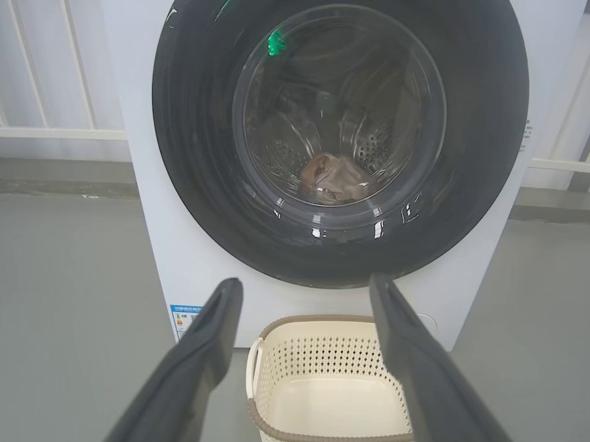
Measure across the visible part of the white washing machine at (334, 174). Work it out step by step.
Real span ~ 56.4 cm
Edge pixels: (135, 174), (523, 174)
Span in the image = 523 - 135 = 388 px
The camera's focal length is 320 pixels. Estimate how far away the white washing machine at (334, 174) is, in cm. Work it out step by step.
Depth = focal length * real span / span in the image = 320 * 56.4 / 388 = 46.5 cm
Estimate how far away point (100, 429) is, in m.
0.499
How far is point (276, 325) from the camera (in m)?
0.550
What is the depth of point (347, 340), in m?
0.588
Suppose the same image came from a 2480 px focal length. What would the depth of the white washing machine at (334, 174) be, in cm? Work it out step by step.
Depth = focal length * real span / span in the image = 2480 * 56.4 / 388 = 360.5 cm
